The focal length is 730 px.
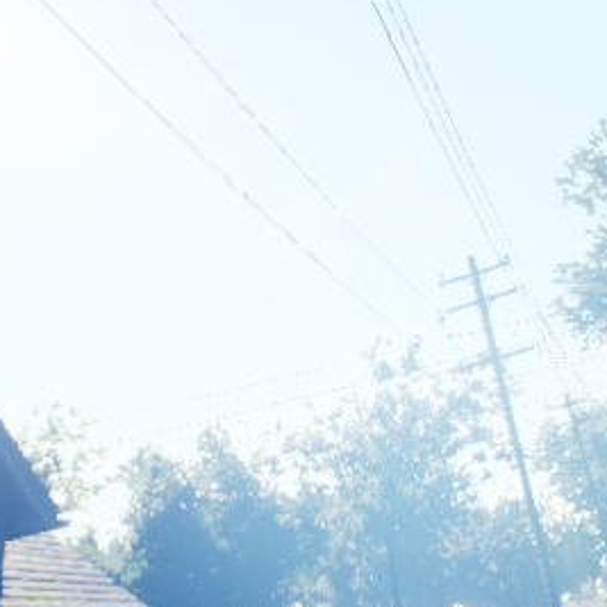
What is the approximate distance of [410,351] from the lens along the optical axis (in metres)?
44.8

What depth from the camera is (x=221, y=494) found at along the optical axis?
72.5 meters

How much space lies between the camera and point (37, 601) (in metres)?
13.3

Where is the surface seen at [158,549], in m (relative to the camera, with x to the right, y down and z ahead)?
(-12.16, 21.58, 65.14)

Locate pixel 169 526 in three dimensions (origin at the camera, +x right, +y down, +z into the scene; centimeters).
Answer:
(-1163, 2039, 6771)

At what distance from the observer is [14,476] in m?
12.1

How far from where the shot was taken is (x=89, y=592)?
14953 millimetres

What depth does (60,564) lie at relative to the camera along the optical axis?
15.7 metres

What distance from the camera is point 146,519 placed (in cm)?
6270

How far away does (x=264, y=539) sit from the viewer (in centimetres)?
7067

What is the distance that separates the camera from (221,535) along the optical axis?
65661 mm

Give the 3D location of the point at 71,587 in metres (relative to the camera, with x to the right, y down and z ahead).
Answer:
(-4.38, 5.57, 14.72)
